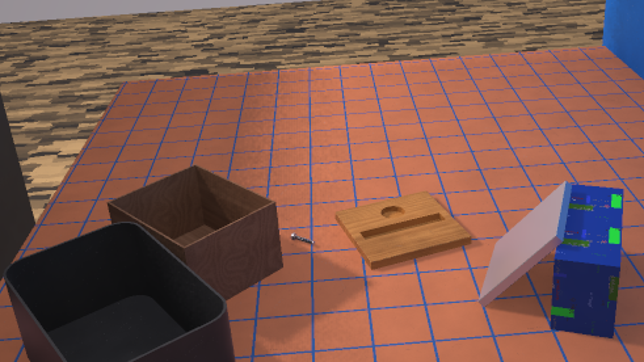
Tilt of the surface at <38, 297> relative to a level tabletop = 90°
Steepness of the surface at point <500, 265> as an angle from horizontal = 51°
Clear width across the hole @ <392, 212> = 2.6 cm
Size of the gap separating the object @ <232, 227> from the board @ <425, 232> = 7.7 cm
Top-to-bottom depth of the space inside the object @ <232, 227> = 7.2 cm
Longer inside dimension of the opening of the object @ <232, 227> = 12.7 cm
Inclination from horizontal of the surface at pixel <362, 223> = 1°
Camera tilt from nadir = 63°
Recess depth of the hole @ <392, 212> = 0.7 cm
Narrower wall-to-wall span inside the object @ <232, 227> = 10.0 cm
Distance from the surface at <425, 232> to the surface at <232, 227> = 20.3 cm
